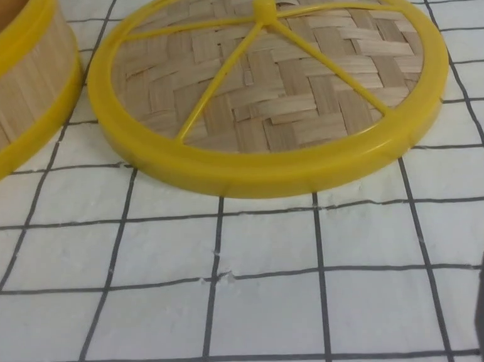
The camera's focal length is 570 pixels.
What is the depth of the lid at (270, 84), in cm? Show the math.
Physical size ≈ 21.2 cm
Opposite edges: (88, 91), (447, 78)
Apparent size = √((447 − 88)² + (91 − 78)²) = 359 px
Distance from the camera = focal length × physical size / apparent size = 570 × 21.2 / 359 = 33.7 cm
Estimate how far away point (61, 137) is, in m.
0.337
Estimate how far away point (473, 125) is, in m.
0.324
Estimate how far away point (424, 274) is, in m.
0.253
